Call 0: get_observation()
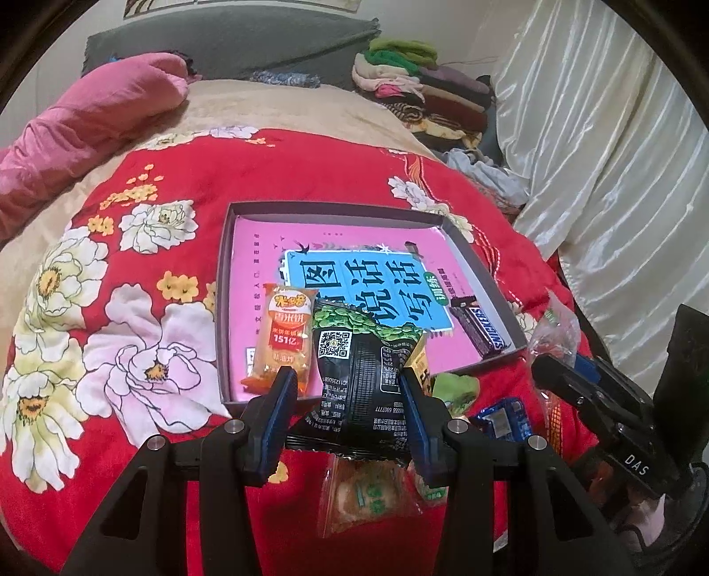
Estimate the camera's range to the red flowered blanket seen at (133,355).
The red flowered blanket seen at (133,355) sits about 17.9cm away.
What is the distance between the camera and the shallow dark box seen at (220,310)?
It's roughly 20.3cm from the lens.
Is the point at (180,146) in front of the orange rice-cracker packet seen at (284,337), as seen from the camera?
No
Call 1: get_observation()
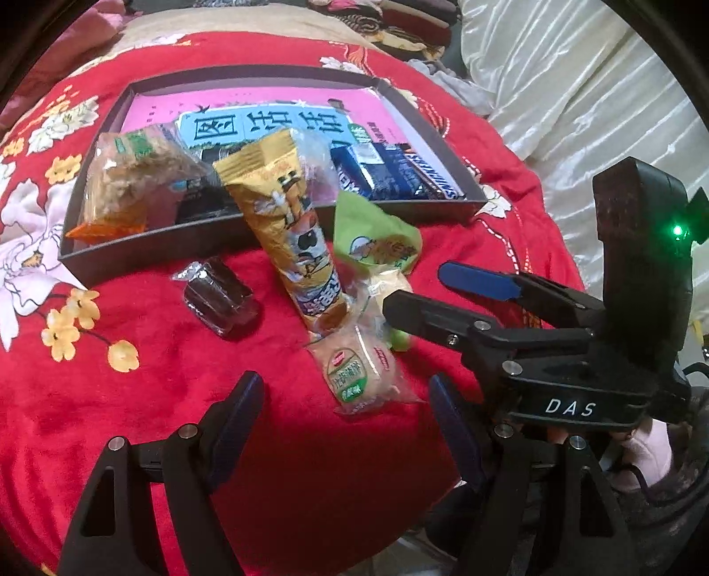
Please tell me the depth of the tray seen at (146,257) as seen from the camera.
The tray seen at (146,257) sits about 10.8cm away.
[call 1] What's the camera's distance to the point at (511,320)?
About 19.4cm.
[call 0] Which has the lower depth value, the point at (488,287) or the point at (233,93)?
The point at (488,287).
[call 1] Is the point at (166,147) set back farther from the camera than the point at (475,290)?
No
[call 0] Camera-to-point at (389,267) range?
It's 31.3cm away.
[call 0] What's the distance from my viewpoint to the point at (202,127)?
51.7cm.
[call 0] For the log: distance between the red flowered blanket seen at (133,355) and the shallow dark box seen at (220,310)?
Around 9.5cm, point to point.
